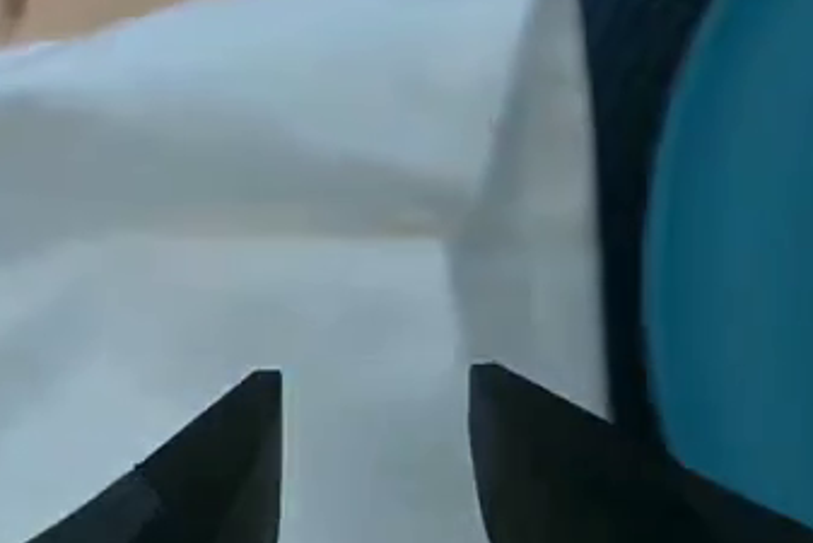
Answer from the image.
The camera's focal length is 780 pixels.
How much should the claw move across and up or down to aim at the cloth located at (264, 182), in cm? Round it. Answer in a sentence.
I'd say 2 centimeters to the left and 1 centimeter up.

What's the approach-axis offset to the cloth located at (264, 182) from the fingertips, in cm? Round it. Tell me briefly.
7 centimeters along the approach axis.

